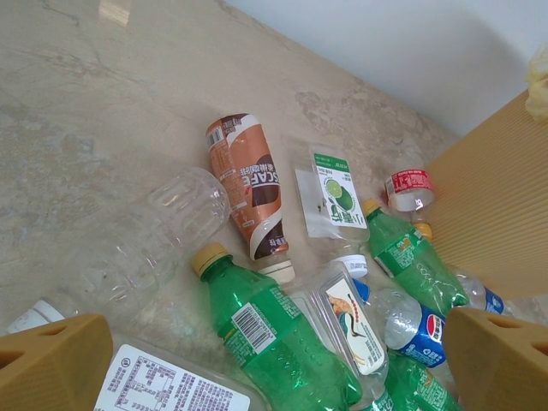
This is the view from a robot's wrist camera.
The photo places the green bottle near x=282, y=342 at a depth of 227 millimetres.
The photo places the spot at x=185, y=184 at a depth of 253 millimetres.
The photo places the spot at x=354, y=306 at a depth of 277 millimetres.
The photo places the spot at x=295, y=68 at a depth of 534 millimetres.
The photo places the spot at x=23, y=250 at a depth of 231 millimetres.
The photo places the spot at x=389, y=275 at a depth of 413 millimetres.
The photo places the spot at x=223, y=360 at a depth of 267 millimetres.
